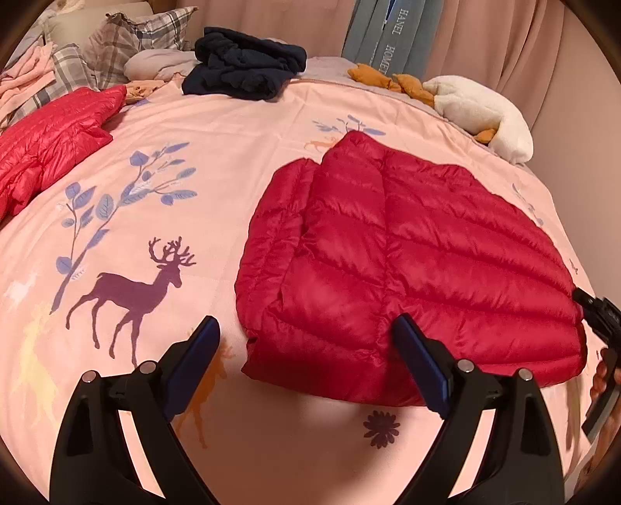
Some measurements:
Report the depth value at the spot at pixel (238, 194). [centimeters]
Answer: Approx. 23.8 cm
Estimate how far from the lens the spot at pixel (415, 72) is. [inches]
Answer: Approx. 36.5 in
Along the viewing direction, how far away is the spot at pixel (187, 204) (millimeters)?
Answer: Approx. 216 mm
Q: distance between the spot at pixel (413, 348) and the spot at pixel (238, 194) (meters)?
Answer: Approx. 0.215 m
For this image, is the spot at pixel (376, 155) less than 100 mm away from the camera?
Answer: No
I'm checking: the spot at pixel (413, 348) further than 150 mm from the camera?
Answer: No
